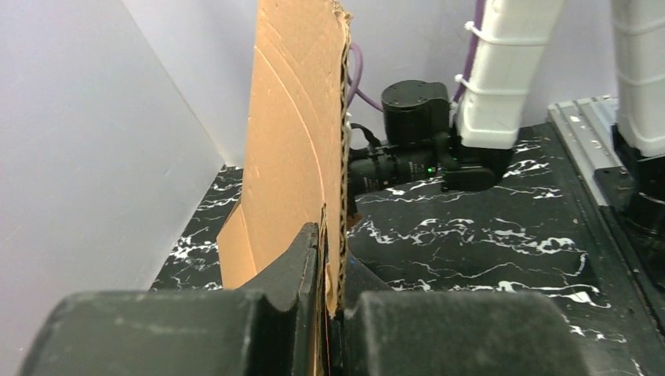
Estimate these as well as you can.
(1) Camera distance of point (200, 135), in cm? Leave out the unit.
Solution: 81.5
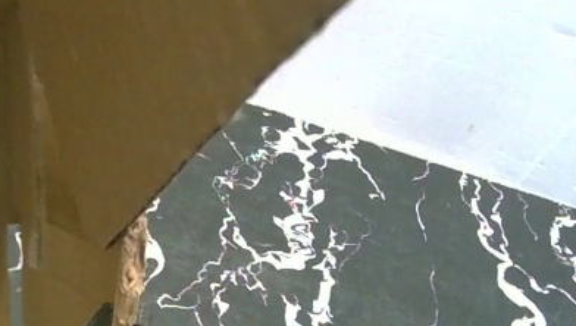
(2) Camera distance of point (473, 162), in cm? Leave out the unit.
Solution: 49.5
